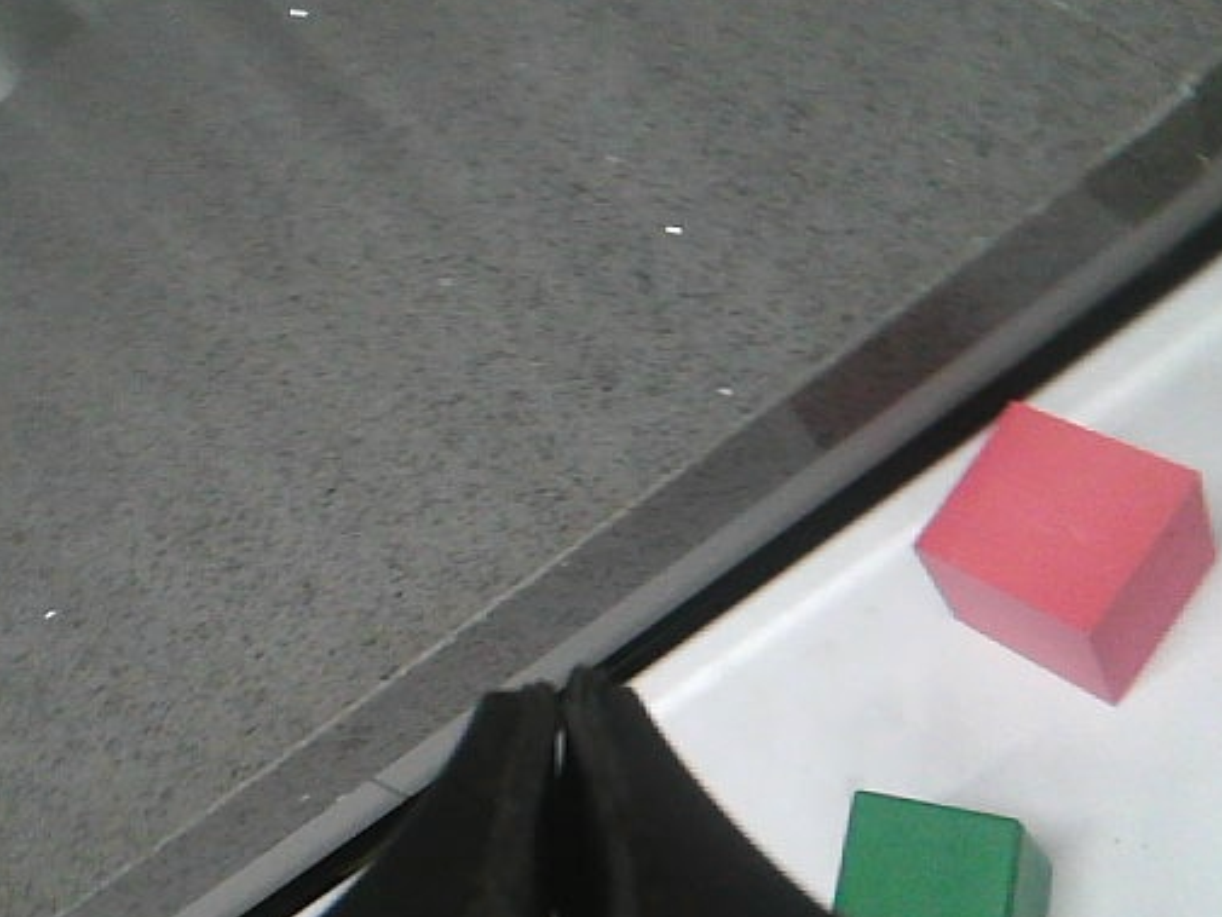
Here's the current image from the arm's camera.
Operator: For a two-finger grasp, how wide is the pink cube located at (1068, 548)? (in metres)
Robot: 0.079
